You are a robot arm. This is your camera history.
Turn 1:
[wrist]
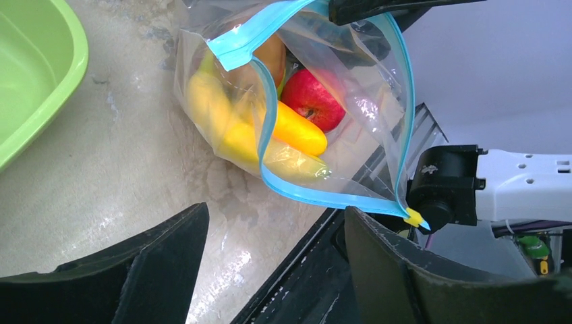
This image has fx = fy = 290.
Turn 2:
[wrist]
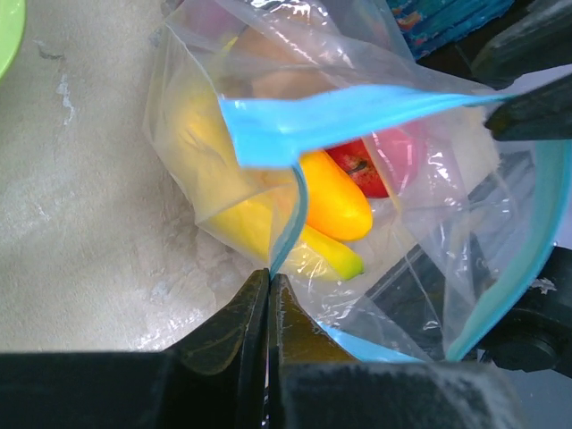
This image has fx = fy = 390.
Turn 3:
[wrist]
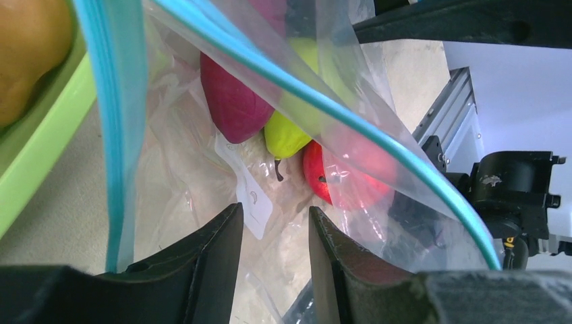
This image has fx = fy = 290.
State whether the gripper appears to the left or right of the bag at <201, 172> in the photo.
Right.

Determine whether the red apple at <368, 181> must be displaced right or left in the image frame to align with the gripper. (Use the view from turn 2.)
Left.

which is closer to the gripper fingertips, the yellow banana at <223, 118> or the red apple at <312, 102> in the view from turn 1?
The yellow banana.

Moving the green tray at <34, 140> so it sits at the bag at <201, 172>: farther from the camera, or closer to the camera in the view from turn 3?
Farther.

